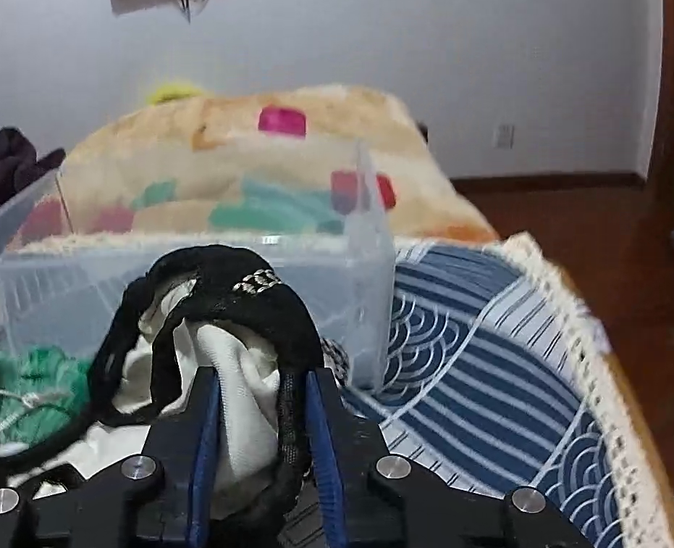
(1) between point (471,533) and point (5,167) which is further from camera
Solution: point (5,167)
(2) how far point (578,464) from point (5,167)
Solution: about 88.4 cm
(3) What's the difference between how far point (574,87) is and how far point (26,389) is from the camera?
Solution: about 142.4 cm
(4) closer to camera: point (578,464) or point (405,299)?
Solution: point (578,464)
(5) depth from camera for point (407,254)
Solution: about 30.5 cm
